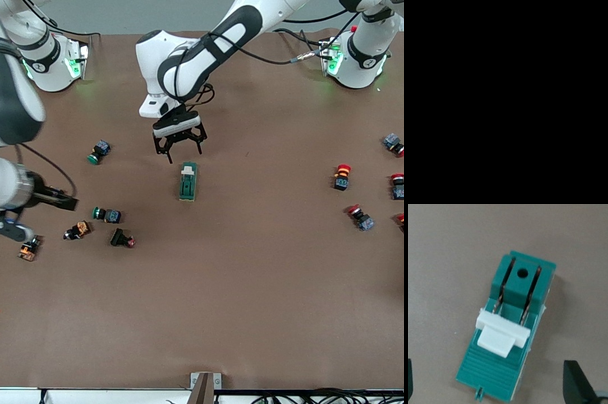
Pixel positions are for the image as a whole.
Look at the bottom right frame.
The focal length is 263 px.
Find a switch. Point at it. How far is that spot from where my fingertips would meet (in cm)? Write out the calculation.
Where the fingertips would meet: at (487, 375), depth: about 16.4 cm
Switch: at (515, 307), depth: about 20.9 cm
Forward = object depth - fingertip depth = 20.9 - 16.4 = 4.5 cm
Right of the fingertips: about 2.0 cm
Down from the fingertips: about -3.7 cm
Total distance = sqrt(forward^2 + right^2 + down^2) = sqrt(4.5^2 + 2.0^2 + (-3.7)^2) = 6.2 cm
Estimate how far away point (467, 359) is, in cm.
19.6
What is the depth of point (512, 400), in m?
0.211
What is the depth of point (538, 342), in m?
0.229
